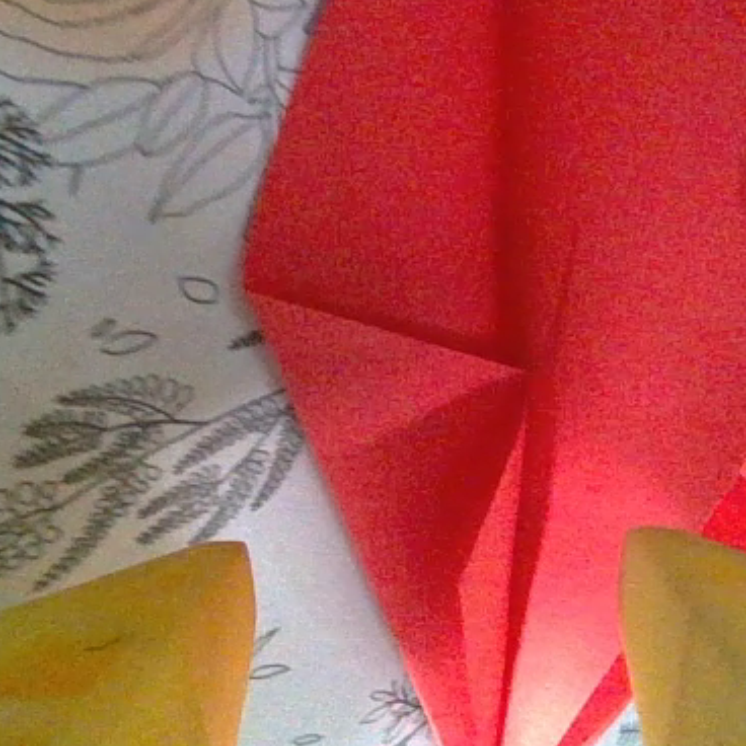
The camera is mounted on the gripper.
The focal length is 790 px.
the red paper @ column 647, row 59 from gripper fingertips:
6.9 cm
